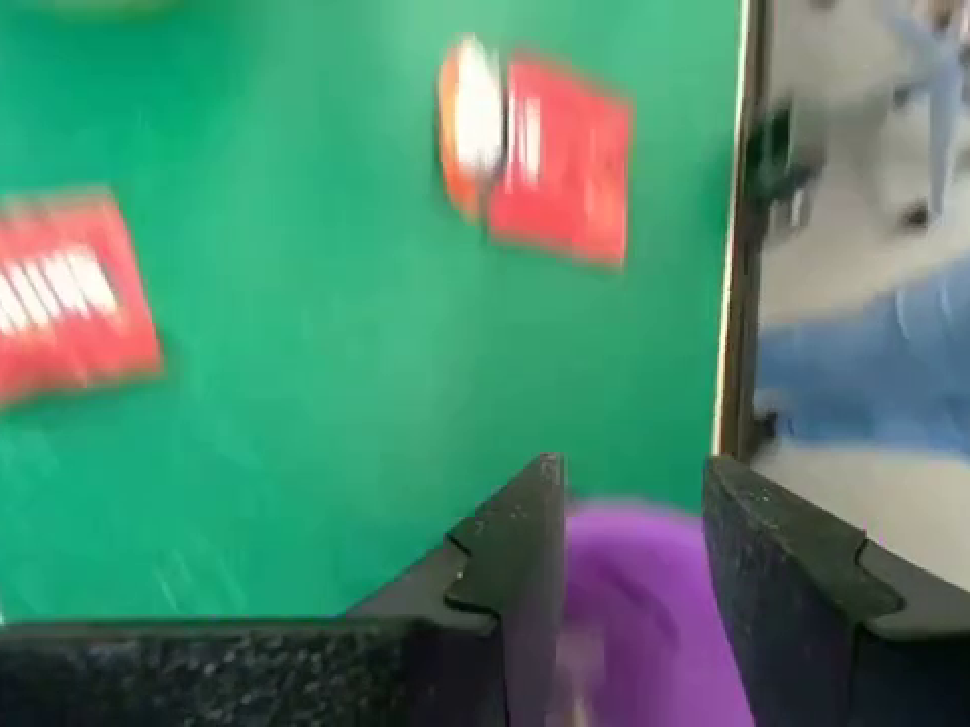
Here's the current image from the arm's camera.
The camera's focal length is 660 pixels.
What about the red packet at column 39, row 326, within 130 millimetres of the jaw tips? Nope
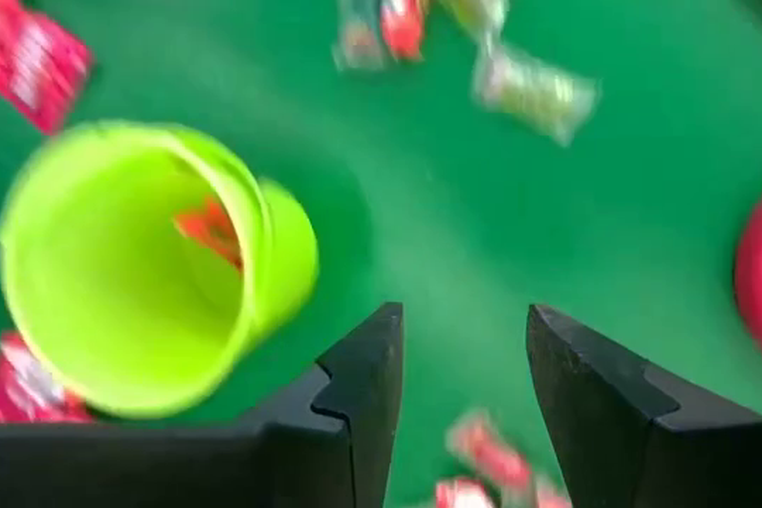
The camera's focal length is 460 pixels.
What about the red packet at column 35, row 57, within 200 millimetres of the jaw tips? Nope
